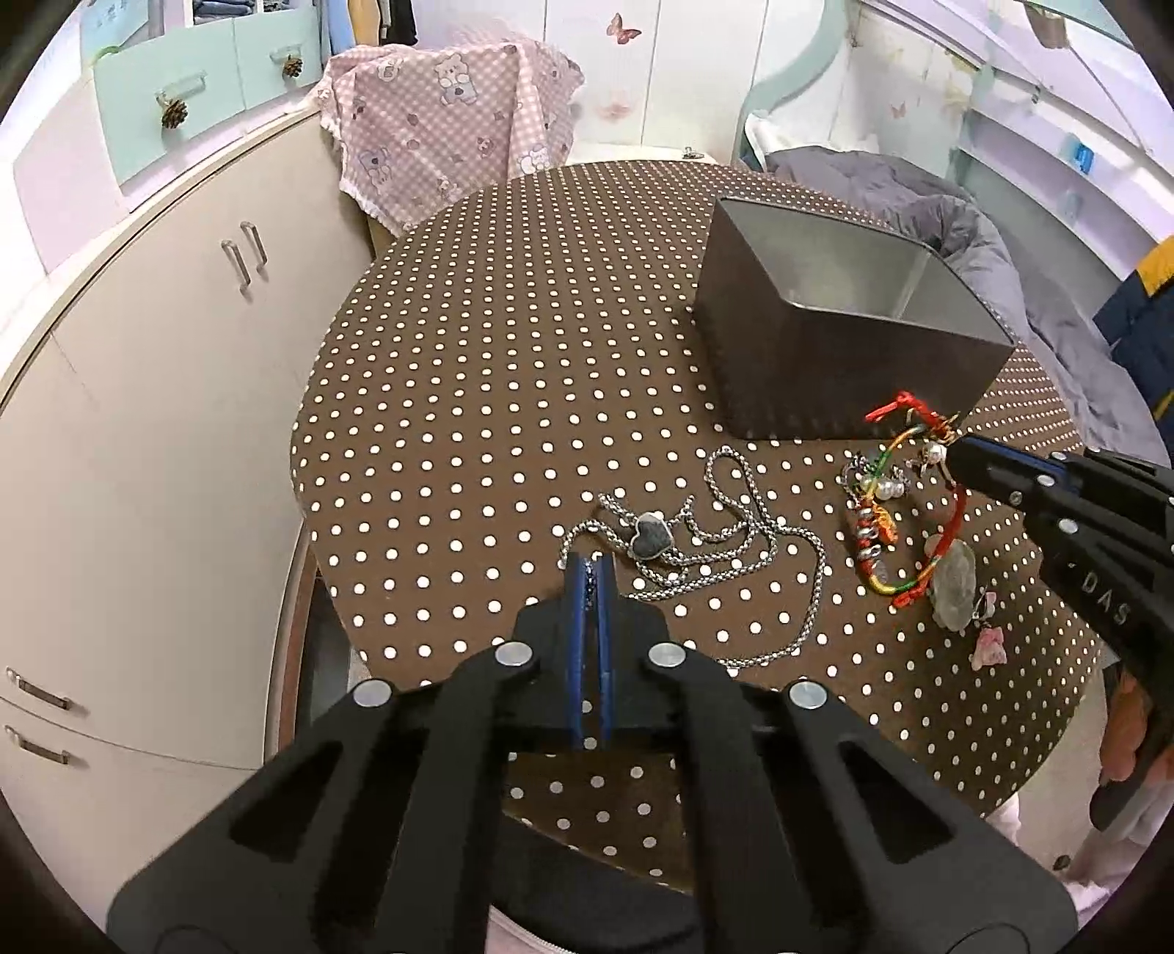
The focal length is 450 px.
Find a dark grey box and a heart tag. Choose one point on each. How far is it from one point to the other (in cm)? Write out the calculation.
Dark grey box: pixel (821, 316), depth ≈ 12.9 cm
Heart tag: pixel (654, 538), depth ≈ 14.5 cm
Gap in the image plane ≈ 9.0 cm
Depth gap = 14.5 − 12.9 = 1.6 cm
Total distance = √(gap in the image plane² + depth gap²) = √(9.0² + 1.6²) = 9.1 cm
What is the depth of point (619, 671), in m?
0.078
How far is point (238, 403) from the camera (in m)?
0.587
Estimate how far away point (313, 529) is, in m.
0.146
